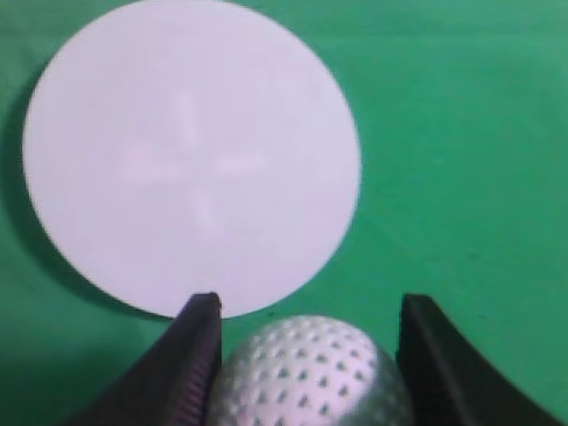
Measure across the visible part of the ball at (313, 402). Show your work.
Real size ≈ 3.3 cm
Endpoints: (211, 402), (407, 402)
Size in pixels = 407 - 211 = 196 px
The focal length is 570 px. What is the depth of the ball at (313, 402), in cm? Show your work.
Distance from the camera = focal length * real size / size in pixels = 570 * 3.3 / 196 = 9.6 cm
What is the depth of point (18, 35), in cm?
21.7
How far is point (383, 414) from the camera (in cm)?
9.2
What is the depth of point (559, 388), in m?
0.234
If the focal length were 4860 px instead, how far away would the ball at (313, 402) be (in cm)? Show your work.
Distance from the camera = focal length * real size / size in pixels = 4860 * 3.3 / 196 = 81.8 cm
